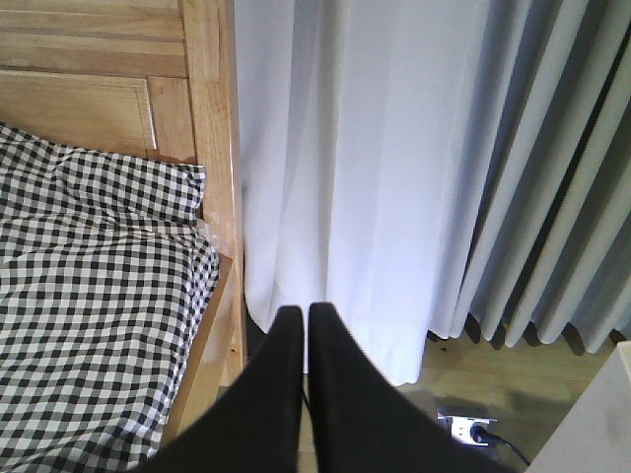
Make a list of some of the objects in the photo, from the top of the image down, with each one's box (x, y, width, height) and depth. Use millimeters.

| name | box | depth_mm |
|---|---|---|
| wooden bed frame | [0, 0, 245, 444] | 773 |
| white curtain | [236, 0, 395, 383] | 914 |
| white curtain | [437, 0, 194, 352] | 1109 |
| black white checkered blanket | [0, 123, 219, 349] | 681 |

